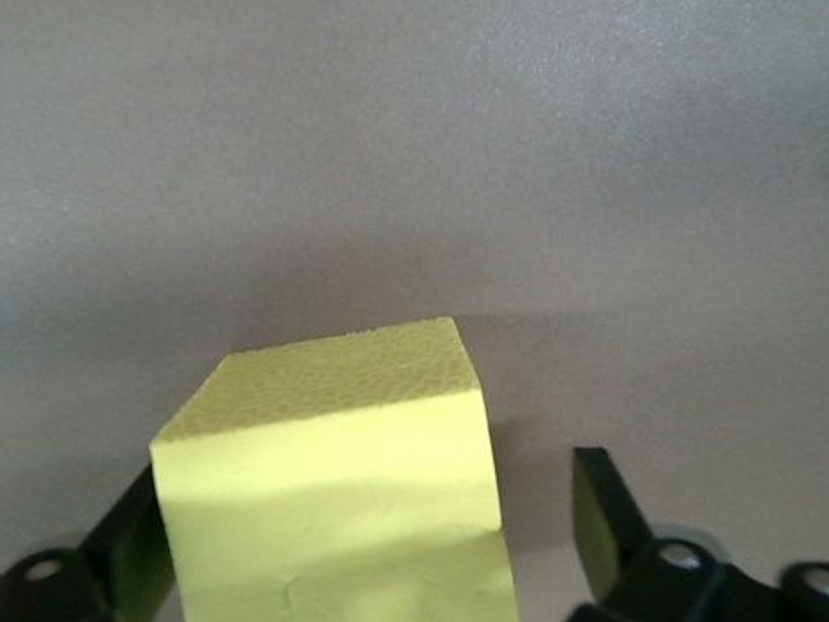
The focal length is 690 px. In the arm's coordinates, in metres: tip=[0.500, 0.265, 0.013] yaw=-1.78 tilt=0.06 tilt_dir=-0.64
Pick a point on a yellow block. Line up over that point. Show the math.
Yellow block: pixel (324, 474)
Spot straight below the gripper: (383, 465)
Offset right in the picture ≈ -0.009 m
Offset up in the picture ≈ 0.017 m
Picture right, in the arm's axes = (cos(yaw), sin(yaw)) = (cos(-1.78), sin(-1.78)) = (-0.208, -0.978)
Picture up, in the arm's axes = (-sin(yaw), cos(yaw)) = (0.978, -0.208)
Move = offset right × picture right + offset up × picture up = -0.009 × (-0.208, -0.978) + 0.017 × (0.978, -0.208) = (0.018, 0.005) m
Goal = tip + move = (0.500, 0.265) + (0.018, 0.005) = (0.518, 0.270) m
Length of the move = √(0.018² + 0.005²) = 0.019 m
Lined up to begin with (within 0.02 m)? 0.019 < 0.02, so yes
